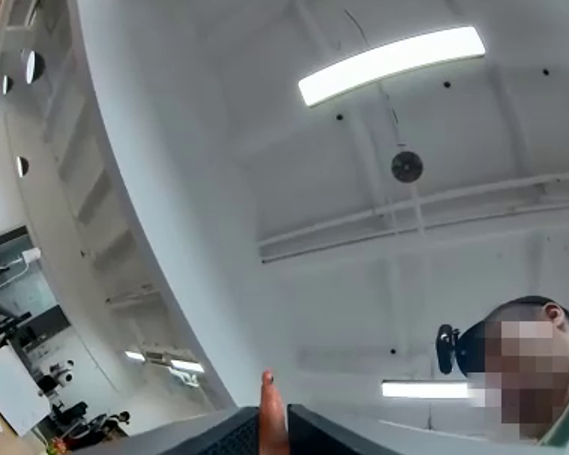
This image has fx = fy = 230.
Prompt: Which is nearest the camera out of the surface at (x=120, y=272) and the surface at (x=319, y=320)?
Response: the surface at (x=319, y=320)

Prompt: Find out if the surface at (x=155, y=358) is farther than 8 m from the camera
(Y/N)
Response: N

Prompt: Of the surface at (x=377, y=144) and the surface at (x=296, y=135), which has the smaller depth?
Response: the surface at (x=377, y=144)

Prompt: Pick the nearer of the surface at (x=397, y=296) and the surface at (x=75, y=183).
Response: the surface at (x=397, y=296)

Prompt: dist the surface at (x=120, y=272) to the surface at (x=377, y=144) in m? A rough figure will do.
Response: 5.8 m

Prompt: How far from the surface at (x=155, y=358) is the surface at (x=319, y=320) in m? A rough figure will do.
Response: 3.5 m

